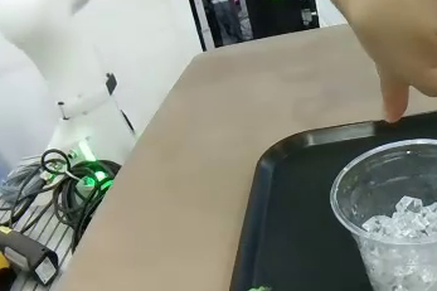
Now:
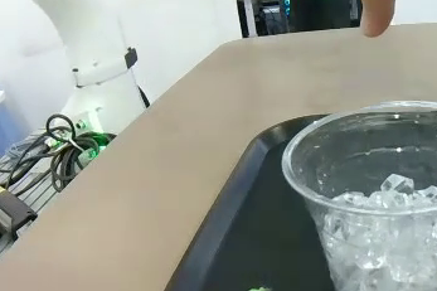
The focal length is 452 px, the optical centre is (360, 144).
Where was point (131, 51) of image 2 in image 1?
[110, 76]
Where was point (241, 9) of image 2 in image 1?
[192, 5]
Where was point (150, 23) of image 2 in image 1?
[108, 34]
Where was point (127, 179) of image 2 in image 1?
[147, 210]
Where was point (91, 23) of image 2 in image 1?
[70, 56]
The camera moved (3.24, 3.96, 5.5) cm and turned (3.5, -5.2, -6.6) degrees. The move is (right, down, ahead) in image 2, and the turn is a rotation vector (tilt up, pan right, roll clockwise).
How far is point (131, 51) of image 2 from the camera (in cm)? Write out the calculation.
Match in image 1: (110, 76)
Lens distortion: too large to triangulate
Depth ≈ 69.0 cm
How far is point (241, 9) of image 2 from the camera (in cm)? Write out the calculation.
Match in image 1: (192, 5)
Lens distortion: too large to triangulate
Depth ≈ 253.9 cm
